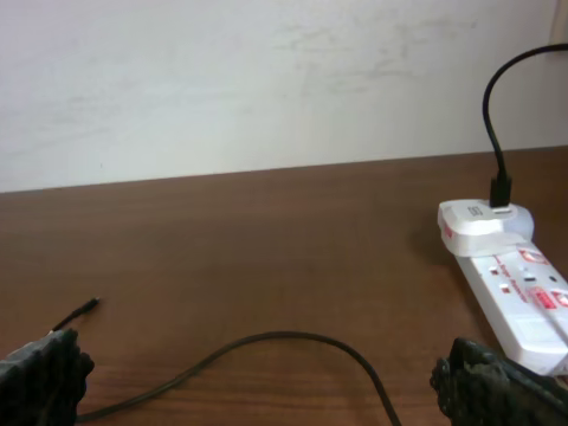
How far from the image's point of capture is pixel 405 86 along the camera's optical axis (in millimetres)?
562

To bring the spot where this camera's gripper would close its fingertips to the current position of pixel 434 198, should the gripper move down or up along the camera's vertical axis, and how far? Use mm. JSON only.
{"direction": "up", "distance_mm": 53}

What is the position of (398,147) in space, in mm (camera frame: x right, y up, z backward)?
(178, 103, -610)

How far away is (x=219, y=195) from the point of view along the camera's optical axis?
22.45 inches

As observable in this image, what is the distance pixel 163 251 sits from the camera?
17.78 inches

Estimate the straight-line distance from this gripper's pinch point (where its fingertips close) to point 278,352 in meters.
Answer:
0.226

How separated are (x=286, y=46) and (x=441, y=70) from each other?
0.221 m

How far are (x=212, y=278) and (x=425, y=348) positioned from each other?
0.696 ft

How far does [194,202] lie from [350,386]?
362 millimetres

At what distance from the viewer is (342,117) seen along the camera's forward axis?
0.589m

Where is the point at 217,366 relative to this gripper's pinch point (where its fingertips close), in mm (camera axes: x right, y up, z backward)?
(-48, -87, -206)

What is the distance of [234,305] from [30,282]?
25.4 cm

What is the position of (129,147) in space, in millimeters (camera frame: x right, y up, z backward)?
(-257, 109, -626)

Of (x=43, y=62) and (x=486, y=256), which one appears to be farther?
(x=43, y=62)

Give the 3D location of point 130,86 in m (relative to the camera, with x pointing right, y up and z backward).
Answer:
(-0.235, 0.193, -0.575)

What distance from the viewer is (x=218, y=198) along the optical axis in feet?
1.845

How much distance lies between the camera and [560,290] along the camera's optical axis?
0.991 ft

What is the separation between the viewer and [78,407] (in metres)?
0.278

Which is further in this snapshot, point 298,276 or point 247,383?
point 298,276

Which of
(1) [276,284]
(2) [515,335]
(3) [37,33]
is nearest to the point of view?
(2) [515,335]

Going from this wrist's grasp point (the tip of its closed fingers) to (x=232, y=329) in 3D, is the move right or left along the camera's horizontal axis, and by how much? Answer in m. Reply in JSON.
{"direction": "left", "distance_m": 0.041}

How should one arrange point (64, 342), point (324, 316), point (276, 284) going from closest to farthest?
point (64, 342) → point (324, 316) → point (276, 284)

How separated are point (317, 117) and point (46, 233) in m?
0.427

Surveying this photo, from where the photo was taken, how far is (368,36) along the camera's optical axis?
1.737ft

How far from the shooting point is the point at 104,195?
2.014ft

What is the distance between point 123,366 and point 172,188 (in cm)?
34.7

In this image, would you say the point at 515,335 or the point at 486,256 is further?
the point at 486,256
